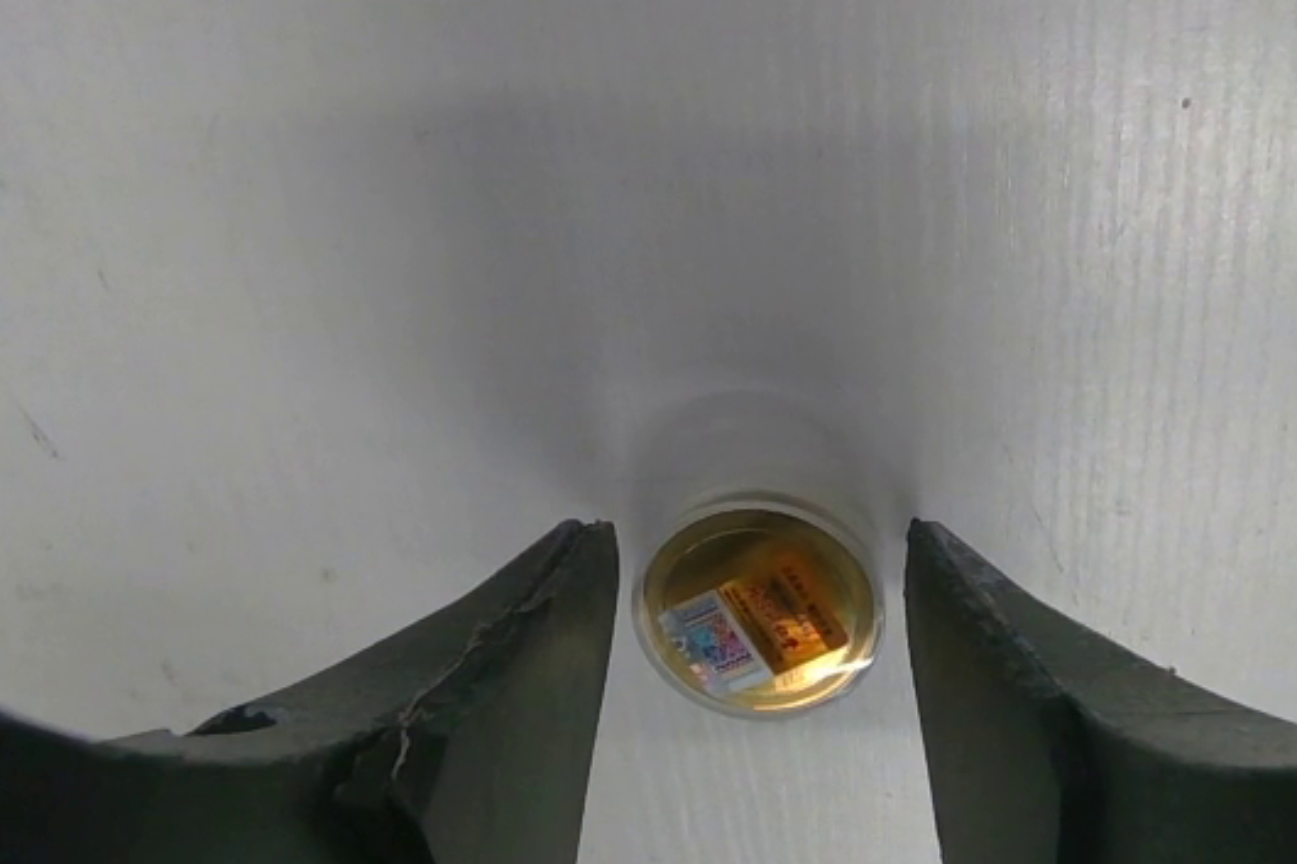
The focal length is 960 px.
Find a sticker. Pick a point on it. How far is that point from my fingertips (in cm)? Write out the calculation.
Where the fingertips would meet: at (755, 539), depth ≈ 14.9 cm
Sticker: at (701, 627), depth ≈ 14.2 cm
Ahead = object depth − fingertip depth = 14.2 − 14.9 = -0.7 cm
Right of the fingertips ≈ -0.8 cm
Down from the fingertips ≈ 1.2 cm
Straight-line distance = √(ahead² + right² + down²) = √((-0.7)² + (-0.8)² + 1.2²) = 1.6 cm
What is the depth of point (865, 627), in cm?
14.1
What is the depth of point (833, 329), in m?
0.144
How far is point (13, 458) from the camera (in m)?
0.169
